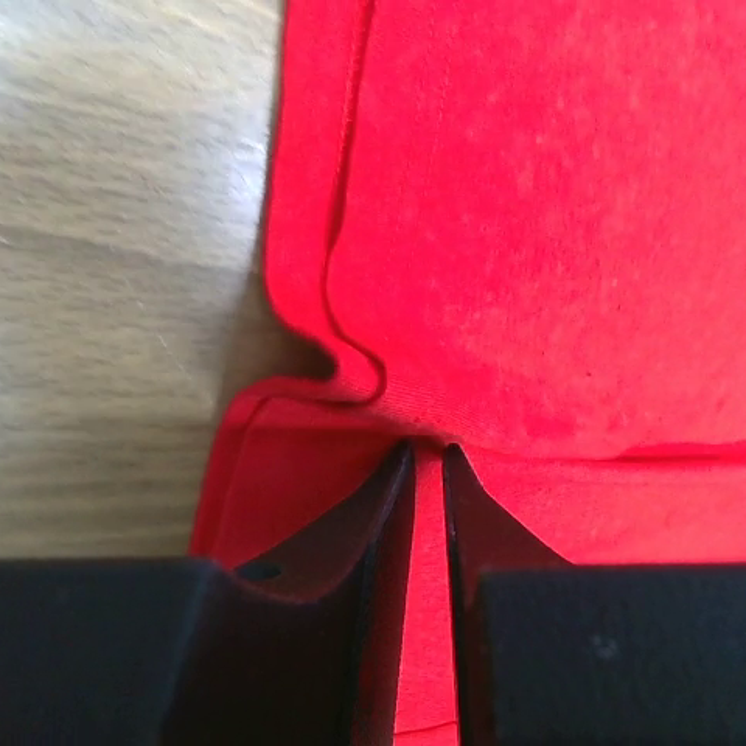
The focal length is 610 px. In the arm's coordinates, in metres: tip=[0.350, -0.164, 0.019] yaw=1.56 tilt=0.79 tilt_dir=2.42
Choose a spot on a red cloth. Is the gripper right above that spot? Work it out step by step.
Red cloth: at (617, 247)
Going straight down, the gripper lands at: (413, 449)
Error right in the picture ≈ 0.067 m
Error up in the picture ≈ 0.047 m
Picture right, in the arm's axes = (cos(yaw), sin(yaw)) = (cos(1.56), sin(1.56)) = (0.011, 1.000)
Picture up, in the arm's axes = (-sin(yaw), cos(yaw)) = (-1.000, 0.011)
Move = error right × picture right + error up × picture up = 0.067 × (0.011, 1.000) + 0.047 × (-1.000, 0.011) = (-0.046, 0.068) m
Target = tip + move = (0.350, -0.164) + (-0.046, 0.068) = (0.304, -0.096) m
Length of the move = √((-0.046)² + 0.068²) = 0.082 m
Lined up (within 0.02 m)? 0.082 ≥ 0.02, so no
